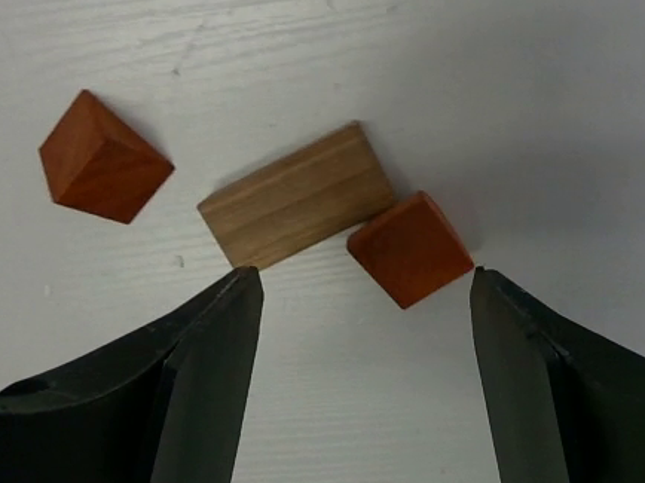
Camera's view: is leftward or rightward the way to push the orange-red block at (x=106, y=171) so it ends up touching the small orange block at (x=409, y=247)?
rightward
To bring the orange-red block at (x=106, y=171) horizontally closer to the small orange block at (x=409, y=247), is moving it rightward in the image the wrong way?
no
